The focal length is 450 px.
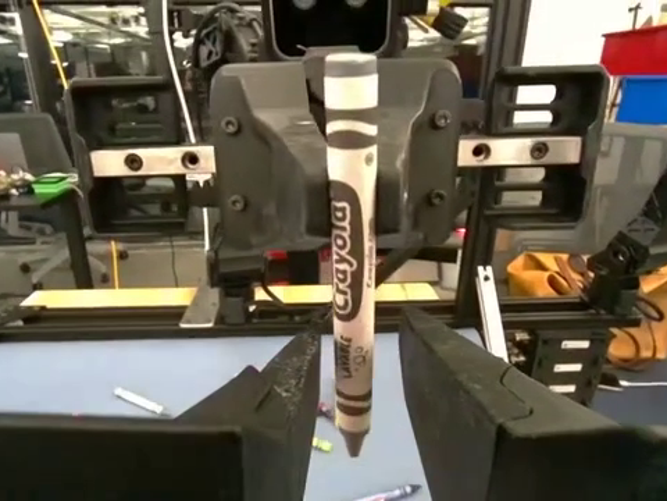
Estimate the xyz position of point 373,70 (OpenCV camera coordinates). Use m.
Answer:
(0.007, -0.031, 0.077)

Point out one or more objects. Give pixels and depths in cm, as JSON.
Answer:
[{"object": "grey crayon", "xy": [350, 251], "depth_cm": 8.4}]

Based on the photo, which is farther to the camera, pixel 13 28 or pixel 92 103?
pixel 13 28

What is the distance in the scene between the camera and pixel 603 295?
745mm

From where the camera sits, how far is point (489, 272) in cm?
68.3

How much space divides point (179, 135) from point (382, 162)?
98mm

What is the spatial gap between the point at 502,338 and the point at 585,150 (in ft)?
1.74

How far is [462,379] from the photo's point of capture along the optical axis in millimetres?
72

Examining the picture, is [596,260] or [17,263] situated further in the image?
[17,263]

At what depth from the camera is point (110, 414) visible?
0.52 m

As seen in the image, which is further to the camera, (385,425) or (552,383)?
(552,383)

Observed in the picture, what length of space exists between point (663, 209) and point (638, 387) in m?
0.64

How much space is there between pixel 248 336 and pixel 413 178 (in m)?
0.57

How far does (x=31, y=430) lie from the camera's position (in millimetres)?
34

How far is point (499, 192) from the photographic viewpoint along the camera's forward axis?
176 mm

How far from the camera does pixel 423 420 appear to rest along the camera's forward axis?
8.9 centimetres

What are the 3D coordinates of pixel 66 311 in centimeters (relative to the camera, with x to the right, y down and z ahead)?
(-44.4, 10.0, 71.8)

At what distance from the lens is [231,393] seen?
0.216 feet
